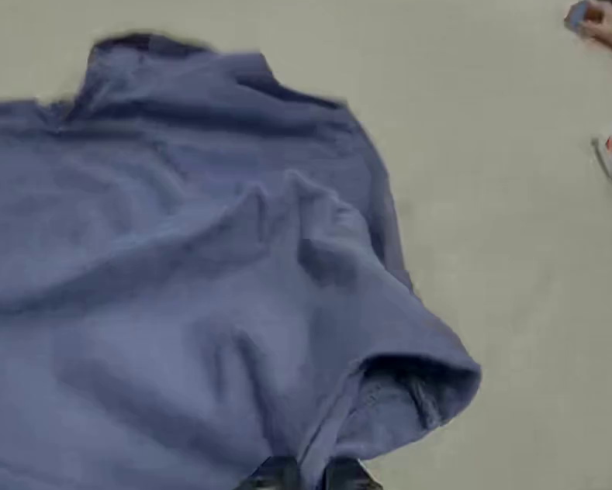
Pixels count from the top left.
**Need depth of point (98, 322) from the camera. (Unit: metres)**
0.202 metres

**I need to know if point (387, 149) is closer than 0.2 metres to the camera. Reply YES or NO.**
NO

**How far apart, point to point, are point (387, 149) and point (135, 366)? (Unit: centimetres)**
22.1 centimetres

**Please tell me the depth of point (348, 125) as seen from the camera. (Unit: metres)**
0.297 metres

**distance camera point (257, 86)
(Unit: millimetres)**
297 millimetres

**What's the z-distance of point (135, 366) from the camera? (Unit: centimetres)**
18.9 centimetres

